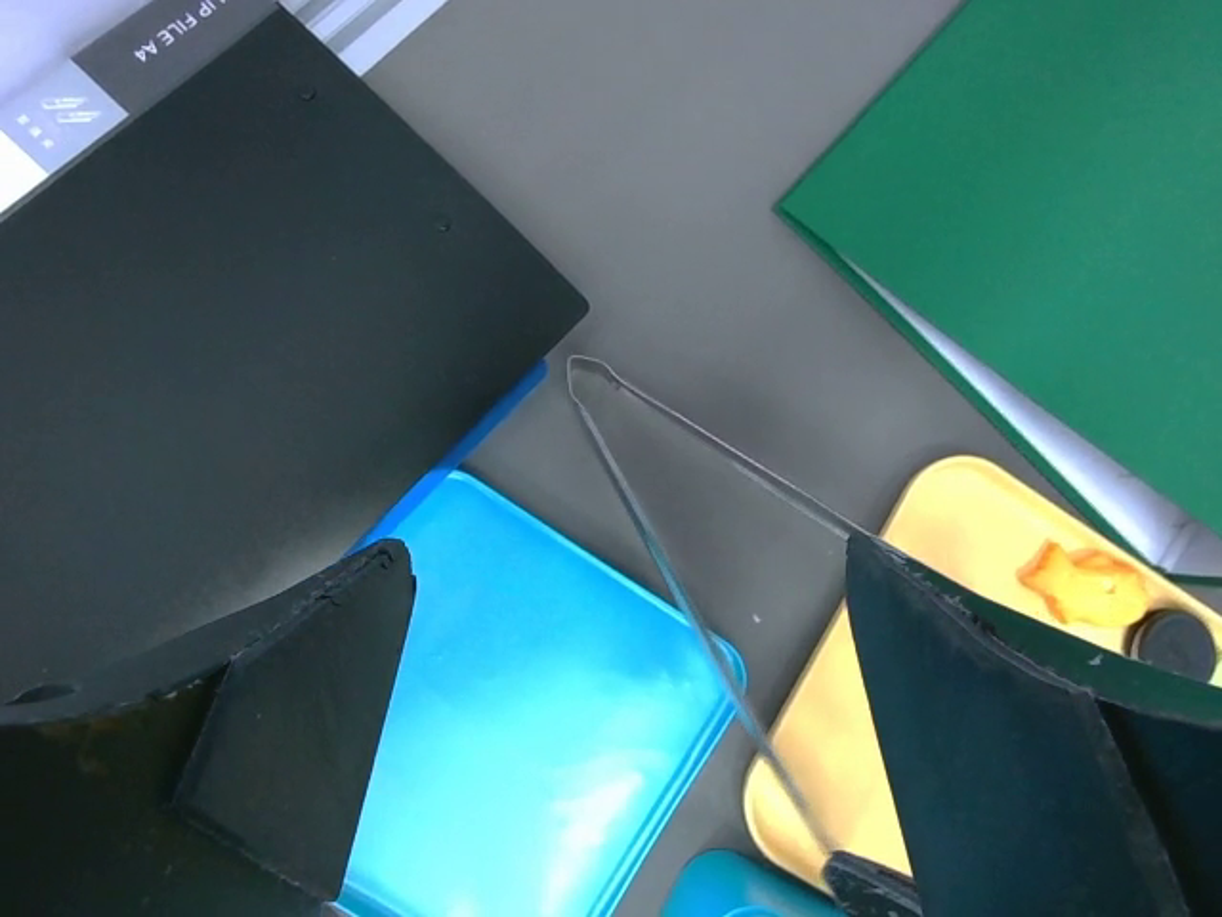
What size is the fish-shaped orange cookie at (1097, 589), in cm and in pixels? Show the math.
True size ~ 6.5 cm
Endpoints: (1018, 575), (1147, 598)
Size in the image = sqrt((1147 - 1018)**2 + (598 - 575)**2) = 131 px
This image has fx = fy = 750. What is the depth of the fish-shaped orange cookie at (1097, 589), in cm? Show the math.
Depth = focal length * true size / size in the image = 750 * 6.5 / 131 = 37.2 cm
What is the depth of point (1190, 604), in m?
0.386
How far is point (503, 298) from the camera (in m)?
0.335
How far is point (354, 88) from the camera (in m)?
0.331
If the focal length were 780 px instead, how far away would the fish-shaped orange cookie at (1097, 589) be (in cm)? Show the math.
Depth = focal length * true size / size in the image = 780 * 6.5 / 131 = 38.7 cm
